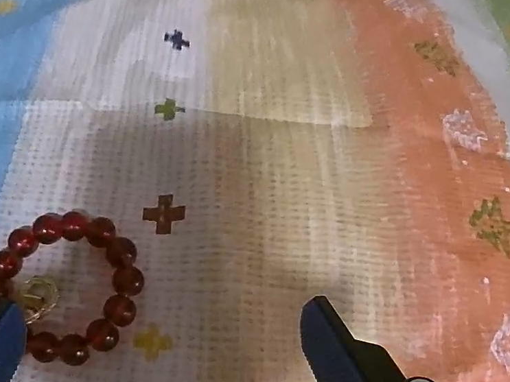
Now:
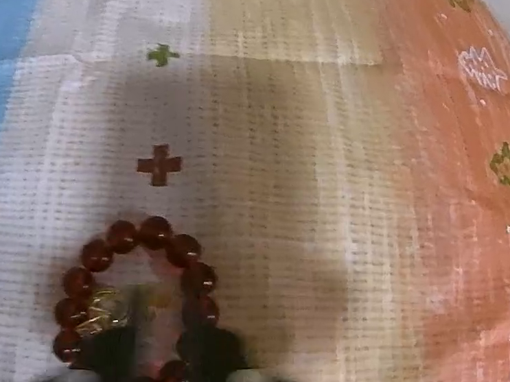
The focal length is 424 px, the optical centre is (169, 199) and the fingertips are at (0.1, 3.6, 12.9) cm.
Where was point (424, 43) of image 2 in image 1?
[411, 107]
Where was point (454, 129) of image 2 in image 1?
[437, 188]
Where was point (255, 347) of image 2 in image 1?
out of view
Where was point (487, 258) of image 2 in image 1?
[465, 306]
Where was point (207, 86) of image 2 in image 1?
[211, 142]
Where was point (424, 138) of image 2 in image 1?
[409, 196]
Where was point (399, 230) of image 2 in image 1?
[384, 281]
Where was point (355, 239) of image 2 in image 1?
[343, 289]
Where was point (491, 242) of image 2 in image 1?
[469, 292]
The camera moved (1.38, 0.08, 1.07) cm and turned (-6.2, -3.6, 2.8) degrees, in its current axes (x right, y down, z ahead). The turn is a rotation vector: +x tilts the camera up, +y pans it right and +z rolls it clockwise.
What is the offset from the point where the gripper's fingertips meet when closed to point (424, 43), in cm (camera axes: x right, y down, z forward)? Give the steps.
In image 1: (411, 107)
Lens distortion: too large to triangulate
Estimated depth ≈ 20.0 cm
Right of the camera ≈ 14.7 cm
Down from the camera ≈ -9.0 cm
From the fingertips = (right, down, depth) − fingertips = (14.7, -9.0, 20.0) − (0.1, 3.6, 12.9) = (14.6, -12.6, 7.1) cm
Between the fingers? no
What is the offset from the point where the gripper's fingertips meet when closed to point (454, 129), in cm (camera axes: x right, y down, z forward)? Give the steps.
In image 1: (437, 188)
Lens distortion: too large to triangulate
Estimated depth ≈ 17.8 cm
Right of the camera ≈ 14.5 cm
Down from the camera ≈ -3.5 cm
From the fingertips = (right, down, depth) − fingertips = (14.5, -3.5, 17.8) − (0.1, 3.6, 12.9) = (14.4, -7.1, 4.9) cm
Between the fingers? no
